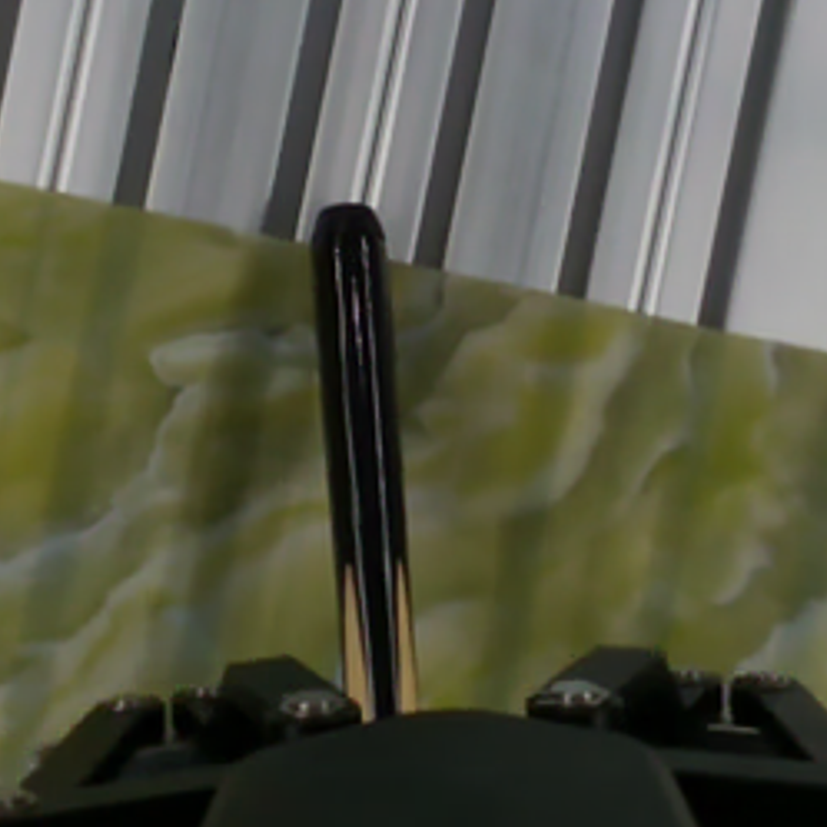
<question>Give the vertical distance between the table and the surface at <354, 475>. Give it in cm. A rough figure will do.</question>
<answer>2</answer>
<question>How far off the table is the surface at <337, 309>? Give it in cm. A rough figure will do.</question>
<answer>2</answer>
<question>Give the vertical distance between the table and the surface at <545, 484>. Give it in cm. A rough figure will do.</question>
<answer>0</answer>
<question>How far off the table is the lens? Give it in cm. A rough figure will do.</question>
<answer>40</answer>
